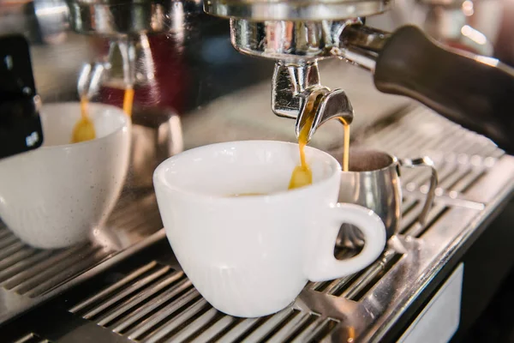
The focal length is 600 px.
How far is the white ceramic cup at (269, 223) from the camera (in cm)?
40.7
